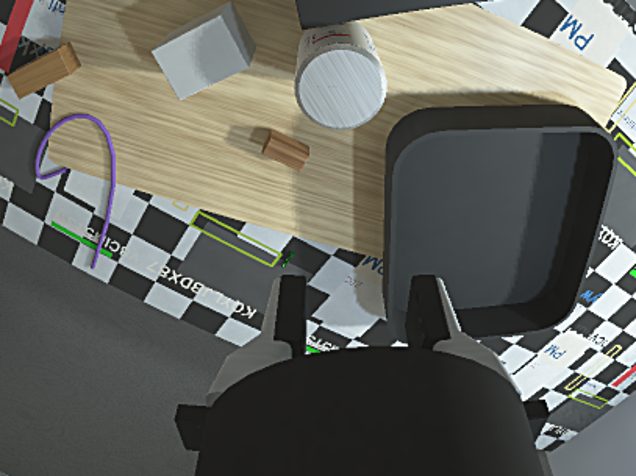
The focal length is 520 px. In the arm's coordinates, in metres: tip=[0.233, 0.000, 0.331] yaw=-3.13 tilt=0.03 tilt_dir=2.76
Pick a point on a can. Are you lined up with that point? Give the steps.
Can: pixel (339, 75)
Going straight down, the gripper lands at: (333, 58)
Error right in the image ≈ 0.005 m
Error up in the image ≈ -0.013 m
Image right, in the arm's axes = (cos(yaw), sin(yaw)) = (cos(-3.13), sin(-3.13)) = (-1.000, -0.012)
Image up, in the arm's axes = (-sin(yaw), cos(yaw)) = (0.012, -1.000)
Move = error right × image right + error up × image up = 0.005 × (-1.000, -0.012) + (-0.013) × (0.012, -1.000) = (-0.005, 0.013) m
Goal = tip + move = (0.233, 0.000) + (-0.005, 0.013) = (0.228, 0.013) m
Distance to move = √((-0.005)² + 0.013²) = 0.014 m
Lined up (within 0.02 m)? 0.014 < 0.02, so yes
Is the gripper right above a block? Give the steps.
Block: pixel (285, 150)
Going straight down, the gripper lands at: (333, 58)
Error right in the image ≈ -0.045 m
Error up in the image ≈ -0.122 m
Image right, in the arm's axes = (cos(yaw), sin(yaw)) = (cos(-3.13), sin(-3.13)) = (-1.000, -0.012)
Image up, in the arm's axes = (-sin(yaw), cos(yaw)) = (0.012, -1.000)
Move = error right × image right + error up × image up = -0.045 × (-1.000, -0.012) + (-0.122) × (0.012, -1.000) = (0.044, 0.123) m
Goal = tip + move = (0.233, 0.000) + (0.044, 0.123) = (0.277, 0.123) m
Distance to move = √(0.044² + 0.123²) = 0.131 m
Lined up (within 0.02 m)? 0.131 ≥ 0.02, so no
